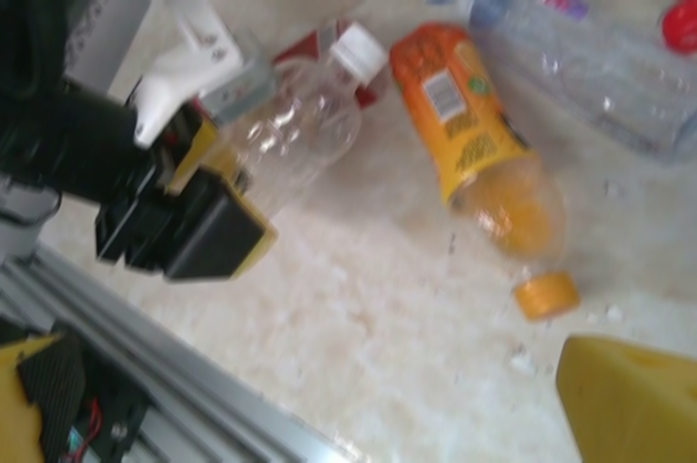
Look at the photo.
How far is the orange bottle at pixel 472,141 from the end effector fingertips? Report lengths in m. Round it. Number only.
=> 0.22
